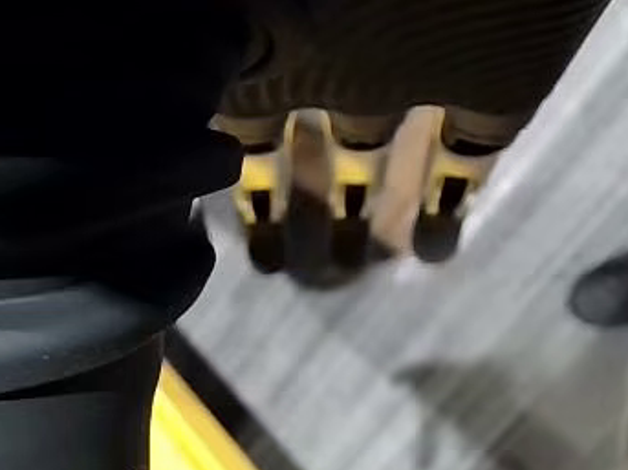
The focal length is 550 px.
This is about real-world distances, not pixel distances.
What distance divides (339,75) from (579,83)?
0.535 m

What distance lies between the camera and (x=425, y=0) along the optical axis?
0.078 meters

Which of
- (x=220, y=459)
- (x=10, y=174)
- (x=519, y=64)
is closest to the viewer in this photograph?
(x=10, y=174)

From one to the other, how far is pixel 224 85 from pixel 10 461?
0.050 metres

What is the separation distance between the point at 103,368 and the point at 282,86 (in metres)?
0.053

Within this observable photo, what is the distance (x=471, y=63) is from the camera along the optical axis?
0.302ft

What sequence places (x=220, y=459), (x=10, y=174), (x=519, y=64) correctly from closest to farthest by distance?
(x=10, y=174) → (x=519, y=64) → (x=220, y=459)

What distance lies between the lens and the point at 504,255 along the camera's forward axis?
55.4 cm

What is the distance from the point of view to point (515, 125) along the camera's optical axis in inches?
4.54

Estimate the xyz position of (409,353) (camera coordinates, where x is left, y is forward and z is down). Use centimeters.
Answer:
(-10.0, 56.9, 12.5)

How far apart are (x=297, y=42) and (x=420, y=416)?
1.758 feet

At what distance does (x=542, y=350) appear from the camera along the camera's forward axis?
527 mm

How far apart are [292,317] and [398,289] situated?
0.124 m

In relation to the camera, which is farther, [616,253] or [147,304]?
[616,253]

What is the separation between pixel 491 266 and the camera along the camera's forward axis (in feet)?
1.825

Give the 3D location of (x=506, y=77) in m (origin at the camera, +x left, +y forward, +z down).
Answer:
(-0.031, 0.097, -0.025)

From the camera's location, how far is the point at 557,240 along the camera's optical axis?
540mm

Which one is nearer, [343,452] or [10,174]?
[10,174]

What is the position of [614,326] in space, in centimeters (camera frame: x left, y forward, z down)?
(-27.2, 51.1, 8.5)

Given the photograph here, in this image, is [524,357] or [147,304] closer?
[147,304]

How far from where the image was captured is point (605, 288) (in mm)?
519

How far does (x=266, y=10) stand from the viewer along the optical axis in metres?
0.065

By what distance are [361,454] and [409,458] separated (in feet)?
0.167
